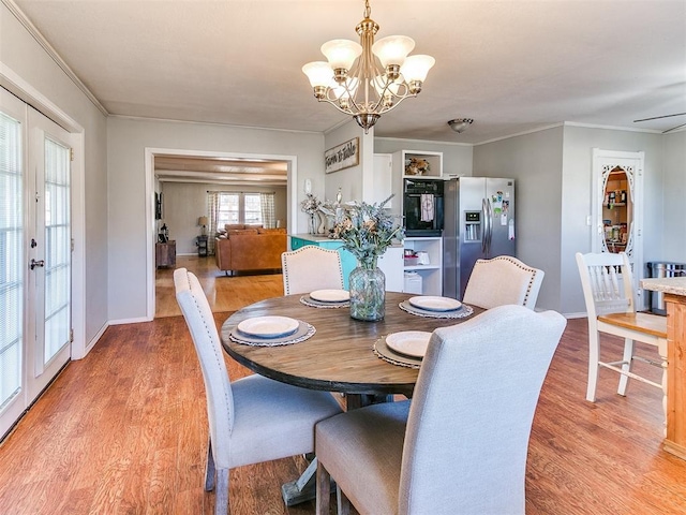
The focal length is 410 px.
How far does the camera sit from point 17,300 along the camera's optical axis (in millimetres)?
2318

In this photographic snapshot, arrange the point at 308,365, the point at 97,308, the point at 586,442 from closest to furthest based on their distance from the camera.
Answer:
1. the point at 308,365
2. the point at 586,442
3. the point at 97,308

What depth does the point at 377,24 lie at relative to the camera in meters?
2.33

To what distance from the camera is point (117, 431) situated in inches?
87.0

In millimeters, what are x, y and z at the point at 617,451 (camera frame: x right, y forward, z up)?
(1366, 2027, -961)

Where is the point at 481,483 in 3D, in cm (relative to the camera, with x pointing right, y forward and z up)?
(35, 103, -57)

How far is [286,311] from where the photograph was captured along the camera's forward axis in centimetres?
198

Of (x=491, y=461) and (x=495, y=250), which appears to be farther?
(x=495, y=250)

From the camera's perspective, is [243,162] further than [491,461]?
Yes

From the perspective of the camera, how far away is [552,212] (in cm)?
484

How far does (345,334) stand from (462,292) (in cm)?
386

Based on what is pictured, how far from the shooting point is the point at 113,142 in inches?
173

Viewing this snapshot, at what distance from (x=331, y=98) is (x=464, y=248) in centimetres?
247

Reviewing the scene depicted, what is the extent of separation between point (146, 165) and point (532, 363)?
15.1ft

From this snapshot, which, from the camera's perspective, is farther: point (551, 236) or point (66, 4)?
point (551, 236)

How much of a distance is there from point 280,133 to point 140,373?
322 cm

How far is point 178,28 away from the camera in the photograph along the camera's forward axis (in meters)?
2.40

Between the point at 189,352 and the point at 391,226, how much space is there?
8.51 feet

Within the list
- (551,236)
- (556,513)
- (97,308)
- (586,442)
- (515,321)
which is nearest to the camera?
(515,321)

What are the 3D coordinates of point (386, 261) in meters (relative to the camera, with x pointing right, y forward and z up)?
(0.46, 4.31, -0.04)

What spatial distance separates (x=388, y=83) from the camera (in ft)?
6.90

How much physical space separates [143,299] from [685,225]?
6570 millimetres

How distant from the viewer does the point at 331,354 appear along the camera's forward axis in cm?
136
